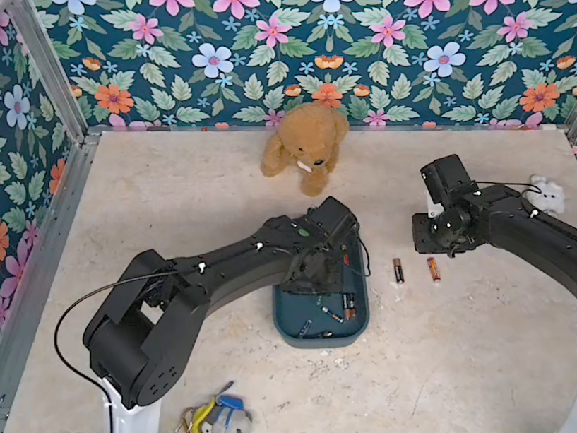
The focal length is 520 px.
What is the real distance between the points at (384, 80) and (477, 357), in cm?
60.8
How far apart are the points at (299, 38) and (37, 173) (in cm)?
63.0
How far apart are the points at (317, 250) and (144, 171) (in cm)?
60.5
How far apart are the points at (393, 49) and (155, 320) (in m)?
0.72
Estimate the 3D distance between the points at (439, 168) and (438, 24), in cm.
42.0
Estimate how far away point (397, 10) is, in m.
1.03
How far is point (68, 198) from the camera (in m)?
1.15
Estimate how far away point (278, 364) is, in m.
0.89
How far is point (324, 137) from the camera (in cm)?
98.1
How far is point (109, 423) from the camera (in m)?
0.58
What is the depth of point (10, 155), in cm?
101.3
